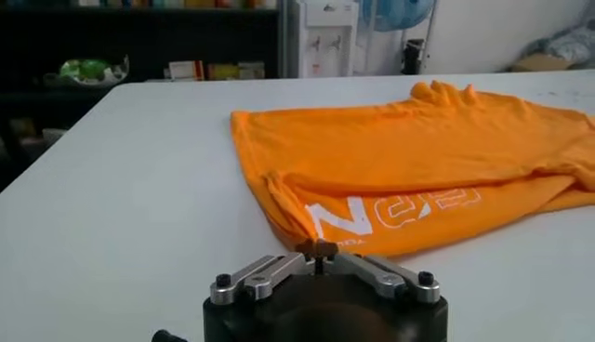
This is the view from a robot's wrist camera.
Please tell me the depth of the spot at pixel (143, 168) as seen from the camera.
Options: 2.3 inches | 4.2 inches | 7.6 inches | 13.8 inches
13.8 inches
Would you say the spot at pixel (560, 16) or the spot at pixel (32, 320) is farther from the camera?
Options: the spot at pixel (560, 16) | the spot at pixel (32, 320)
the spot at pixel (560, 16)
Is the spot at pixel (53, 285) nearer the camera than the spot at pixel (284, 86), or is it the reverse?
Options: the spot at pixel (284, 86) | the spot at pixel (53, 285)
the spot at pixel (53, 285)
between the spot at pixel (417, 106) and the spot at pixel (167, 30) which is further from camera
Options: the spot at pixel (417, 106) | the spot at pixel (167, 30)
the spot at pixel (167, 30)
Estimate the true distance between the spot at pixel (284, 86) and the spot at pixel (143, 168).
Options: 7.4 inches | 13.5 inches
13.5 inches
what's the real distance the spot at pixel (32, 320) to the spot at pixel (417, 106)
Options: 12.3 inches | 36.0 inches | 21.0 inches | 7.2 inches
21.0 inches
